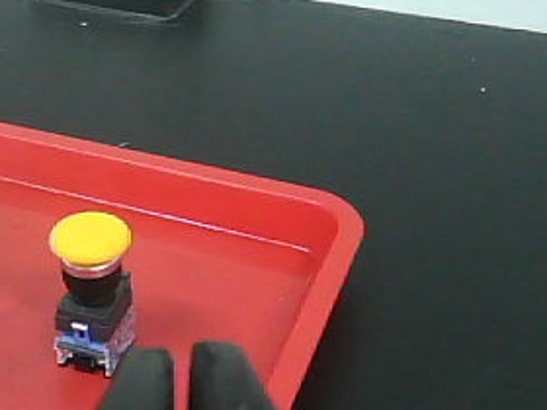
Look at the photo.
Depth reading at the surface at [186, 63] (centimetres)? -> Looks like 78.4 centimetres.
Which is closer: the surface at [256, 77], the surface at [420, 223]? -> The surface at [420, 223] sits closer.
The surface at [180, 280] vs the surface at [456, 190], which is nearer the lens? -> I'd say the surface at [180, 280].
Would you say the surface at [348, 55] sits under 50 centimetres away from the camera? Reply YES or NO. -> NO.
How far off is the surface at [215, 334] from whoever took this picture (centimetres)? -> Close to 50.9 centimetres.
